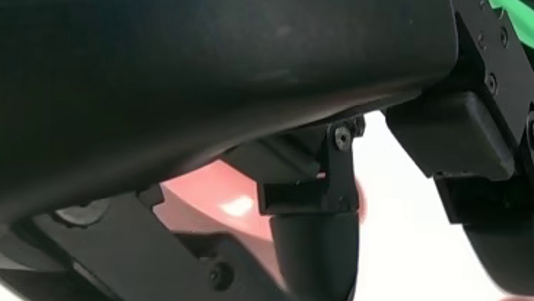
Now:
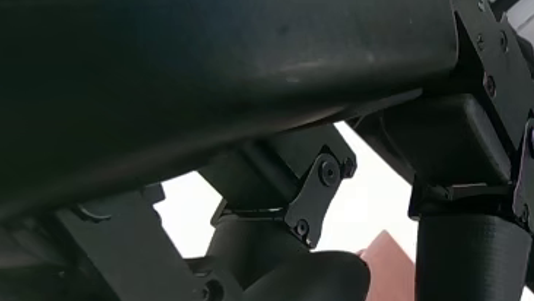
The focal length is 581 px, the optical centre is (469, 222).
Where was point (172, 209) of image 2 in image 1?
hidden
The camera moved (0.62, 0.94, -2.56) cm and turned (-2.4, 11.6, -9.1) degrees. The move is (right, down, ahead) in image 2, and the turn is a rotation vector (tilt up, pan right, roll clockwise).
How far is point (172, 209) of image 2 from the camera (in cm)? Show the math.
Match in image 1: hidden, so can't triangulate
Depth by eye ≈ 31.6 cm
